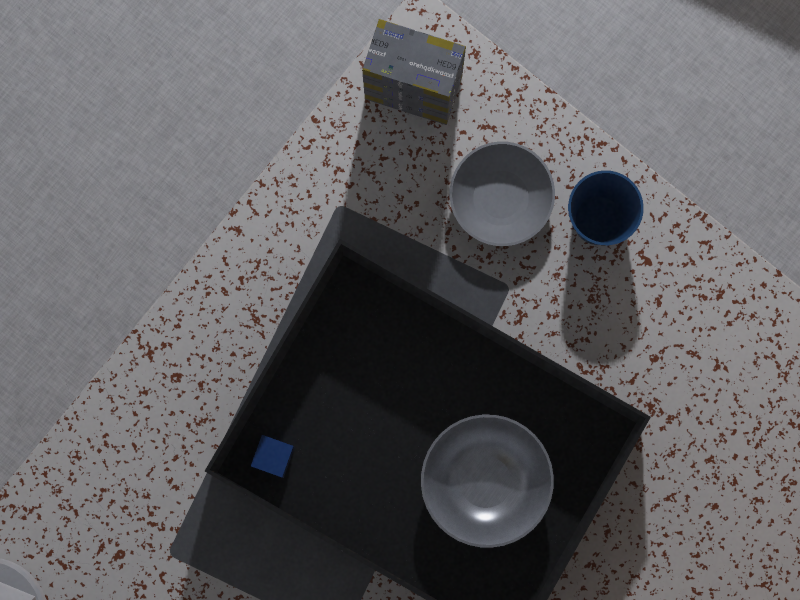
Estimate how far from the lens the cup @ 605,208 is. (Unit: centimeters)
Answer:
roughly 298 cm
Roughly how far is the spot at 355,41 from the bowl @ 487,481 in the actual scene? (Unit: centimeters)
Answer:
roughly 93 cm
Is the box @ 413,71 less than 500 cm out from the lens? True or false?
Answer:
true
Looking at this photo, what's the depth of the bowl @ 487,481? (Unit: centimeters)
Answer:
roughly 295 cm
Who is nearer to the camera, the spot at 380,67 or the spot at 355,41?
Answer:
the spot at 380,67
